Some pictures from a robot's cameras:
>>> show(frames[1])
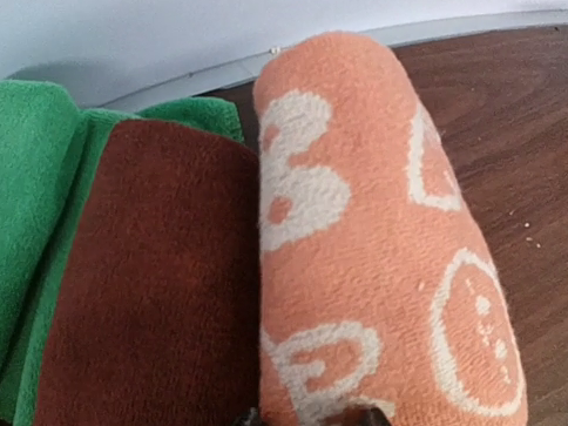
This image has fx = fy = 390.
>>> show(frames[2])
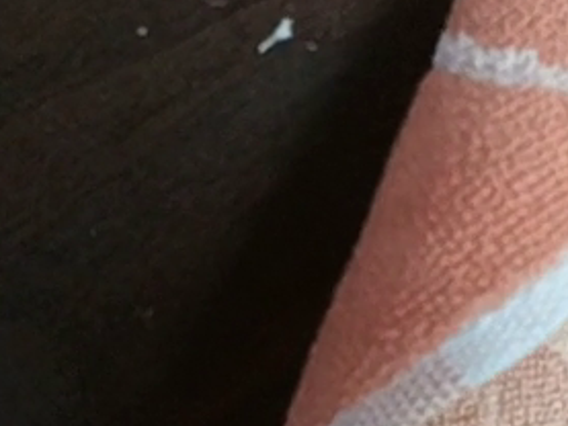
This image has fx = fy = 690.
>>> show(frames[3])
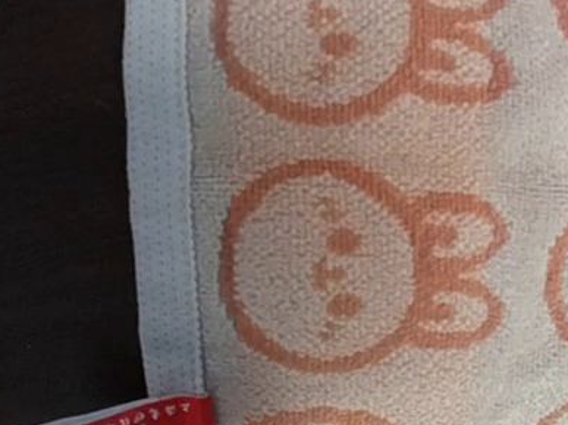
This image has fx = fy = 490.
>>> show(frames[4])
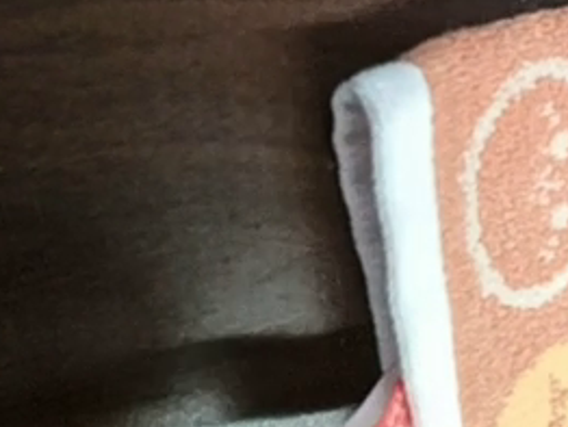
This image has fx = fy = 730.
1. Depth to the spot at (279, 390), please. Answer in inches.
~5.2 inches.
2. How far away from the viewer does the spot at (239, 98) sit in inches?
~4.8 inches.
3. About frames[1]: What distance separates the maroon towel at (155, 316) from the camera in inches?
~4.0 inches.
